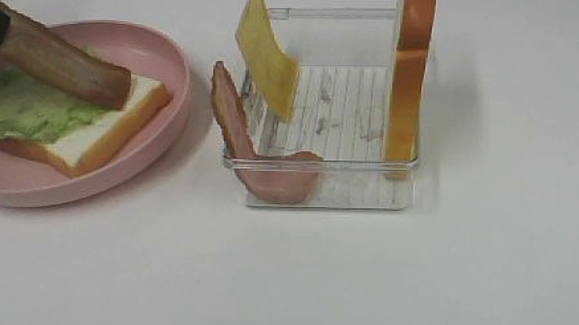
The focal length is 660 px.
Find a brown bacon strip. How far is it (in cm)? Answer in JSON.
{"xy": [274, 186], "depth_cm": 45.9}
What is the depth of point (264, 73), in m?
0.516
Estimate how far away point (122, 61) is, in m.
0.574
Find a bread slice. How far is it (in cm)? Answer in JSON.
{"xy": [86, 149], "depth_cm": 48.1}
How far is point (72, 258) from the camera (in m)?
0.447
